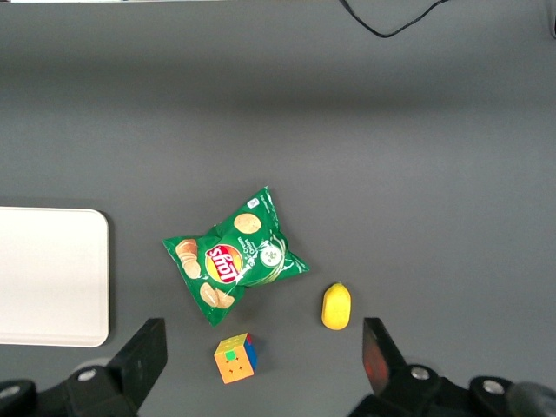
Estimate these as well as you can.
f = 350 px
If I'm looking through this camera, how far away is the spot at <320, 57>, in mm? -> 571 mm.
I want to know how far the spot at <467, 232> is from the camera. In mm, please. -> 596 mm.
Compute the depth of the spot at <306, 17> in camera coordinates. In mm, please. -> 564 mm.
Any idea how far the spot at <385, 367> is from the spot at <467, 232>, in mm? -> 566 mm.
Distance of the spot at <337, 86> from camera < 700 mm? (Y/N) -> Y.
